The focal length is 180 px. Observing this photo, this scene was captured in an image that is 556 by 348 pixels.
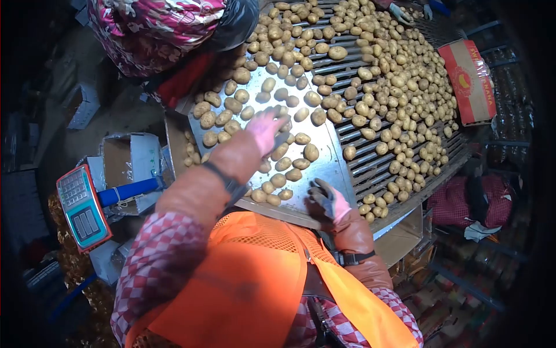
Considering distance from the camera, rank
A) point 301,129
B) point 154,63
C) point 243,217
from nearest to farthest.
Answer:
point 154,63 < point 243,217 < point 301,129

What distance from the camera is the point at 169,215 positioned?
240 millimetres

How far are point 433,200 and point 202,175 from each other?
1257 millimetres

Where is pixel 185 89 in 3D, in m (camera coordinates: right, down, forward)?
(-0.243, -0.222, 0.424)

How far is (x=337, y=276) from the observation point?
22.1cm

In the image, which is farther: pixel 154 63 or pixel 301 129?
pixel 301 129

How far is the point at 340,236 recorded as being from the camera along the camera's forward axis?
40.0 cm

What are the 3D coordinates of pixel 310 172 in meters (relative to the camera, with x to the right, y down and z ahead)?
(0.121, 0.014, 0.561)

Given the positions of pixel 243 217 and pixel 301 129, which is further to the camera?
pixel 301 129

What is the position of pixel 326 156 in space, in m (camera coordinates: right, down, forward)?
(0.177, -0.037, 0.560)

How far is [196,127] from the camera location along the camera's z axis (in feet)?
1.718

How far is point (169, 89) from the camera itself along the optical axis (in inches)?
16.10

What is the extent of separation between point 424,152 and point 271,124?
0.650m

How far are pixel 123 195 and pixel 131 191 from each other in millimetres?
63

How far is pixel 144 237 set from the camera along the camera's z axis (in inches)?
7.61

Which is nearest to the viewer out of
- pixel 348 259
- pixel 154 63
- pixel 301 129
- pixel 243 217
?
pixel 154 63

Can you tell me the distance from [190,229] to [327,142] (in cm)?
47.2

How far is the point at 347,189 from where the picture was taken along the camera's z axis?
571mm

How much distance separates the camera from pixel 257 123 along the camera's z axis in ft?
1.493

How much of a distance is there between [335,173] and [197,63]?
54.0cm

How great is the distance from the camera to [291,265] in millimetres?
215

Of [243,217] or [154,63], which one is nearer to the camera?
[154,63]

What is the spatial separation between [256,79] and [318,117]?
0.233m
